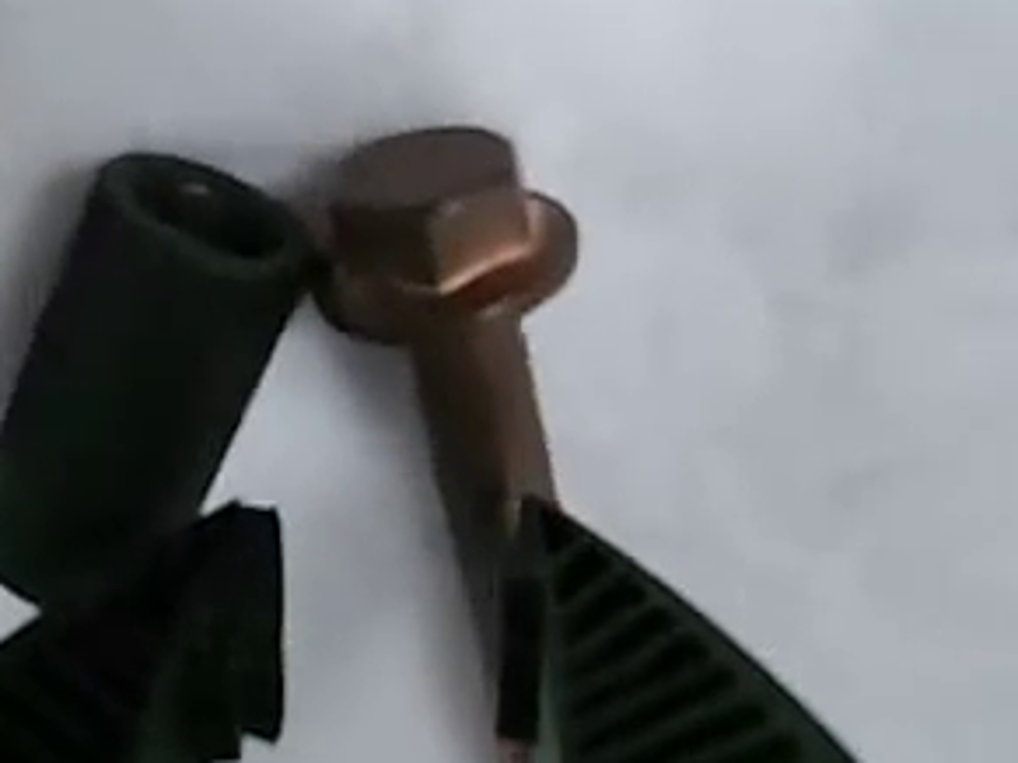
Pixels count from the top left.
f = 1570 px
### Next: overall length of the black sleeve. [cm]
4.1

### How wide is the black sleeve where the fingers would close on it? [cm]
1.9

### Between the black sleeve at (x=138, y=369) and the copper bolt at (x=446, y=246), how far is it? [cm]
2.6

